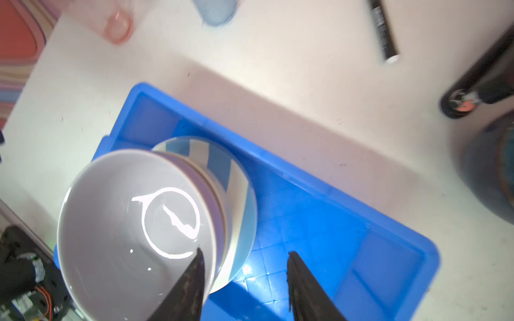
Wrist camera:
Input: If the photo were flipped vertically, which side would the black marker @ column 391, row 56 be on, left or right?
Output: right
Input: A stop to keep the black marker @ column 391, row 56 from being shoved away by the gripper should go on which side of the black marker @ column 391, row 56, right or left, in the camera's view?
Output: right
